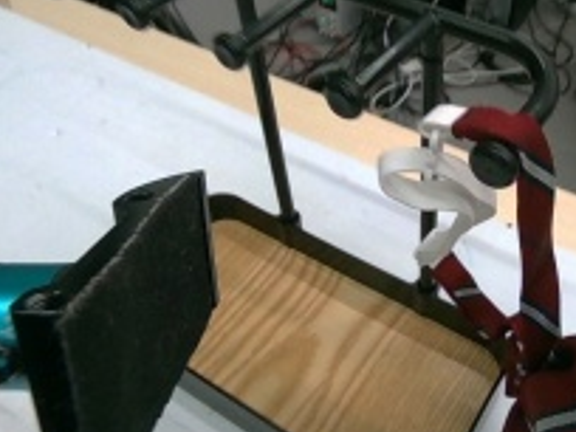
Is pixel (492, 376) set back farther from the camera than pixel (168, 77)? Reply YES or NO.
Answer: NO.
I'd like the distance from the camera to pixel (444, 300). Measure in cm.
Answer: Approx. 30.8 cm.
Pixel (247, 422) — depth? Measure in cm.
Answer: Approx. 29.1 cm.
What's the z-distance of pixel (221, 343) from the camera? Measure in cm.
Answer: Approx. 32.9 cm.
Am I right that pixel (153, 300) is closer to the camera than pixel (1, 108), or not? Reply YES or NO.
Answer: YES.
